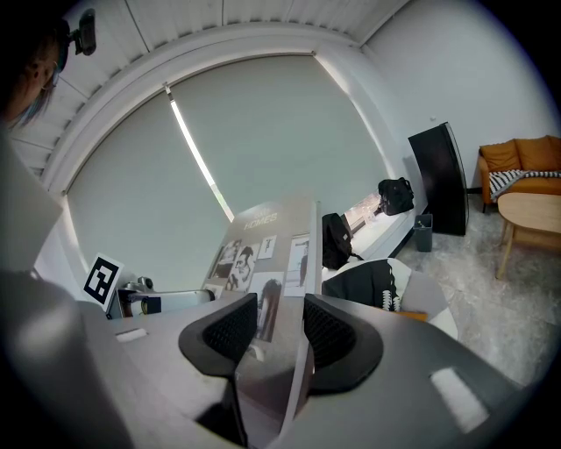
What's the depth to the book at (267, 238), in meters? 0.139 meters.
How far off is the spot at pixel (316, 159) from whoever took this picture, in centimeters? I'd estimate 102.8 centimeters.
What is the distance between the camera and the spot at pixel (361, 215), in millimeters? Approximately 1370 millimeters.
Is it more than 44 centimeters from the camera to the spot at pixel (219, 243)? Yes.
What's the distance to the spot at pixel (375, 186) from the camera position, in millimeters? It's roughly 1226 millimeters from the lens.
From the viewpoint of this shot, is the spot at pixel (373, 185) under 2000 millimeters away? Yes.
